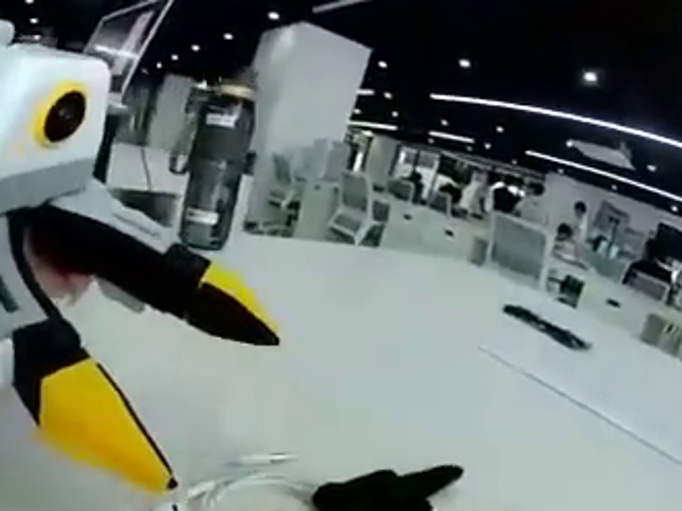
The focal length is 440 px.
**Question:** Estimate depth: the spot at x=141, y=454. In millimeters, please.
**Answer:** Approximately 98 millimeters.

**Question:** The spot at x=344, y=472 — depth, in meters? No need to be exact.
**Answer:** 0.20 meters or so.

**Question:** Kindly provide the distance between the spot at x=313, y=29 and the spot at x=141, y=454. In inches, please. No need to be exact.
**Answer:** Approximately 202 inches.

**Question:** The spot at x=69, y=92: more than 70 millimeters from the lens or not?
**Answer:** yes

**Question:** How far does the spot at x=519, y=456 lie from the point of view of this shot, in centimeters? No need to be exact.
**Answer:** About 25 centimeters.

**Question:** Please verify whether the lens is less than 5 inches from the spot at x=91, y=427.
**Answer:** yes

